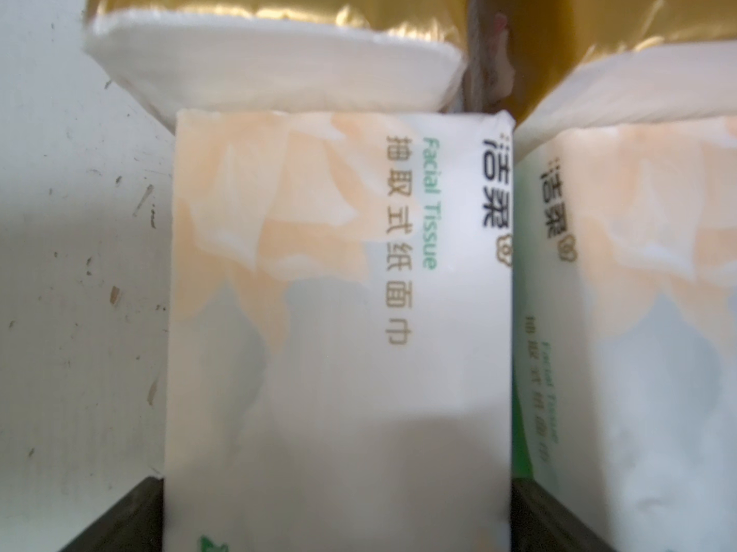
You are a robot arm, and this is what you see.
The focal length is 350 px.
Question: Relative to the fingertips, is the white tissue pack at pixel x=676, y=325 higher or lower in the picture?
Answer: Higher

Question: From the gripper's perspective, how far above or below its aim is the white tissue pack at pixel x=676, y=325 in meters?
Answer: Up 0.05 m

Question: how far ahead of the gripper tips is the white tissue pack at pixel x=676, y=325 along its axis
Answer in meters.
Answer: 0.01 m

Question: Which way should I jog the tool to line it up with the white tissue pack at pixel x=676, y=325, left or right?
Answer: Right

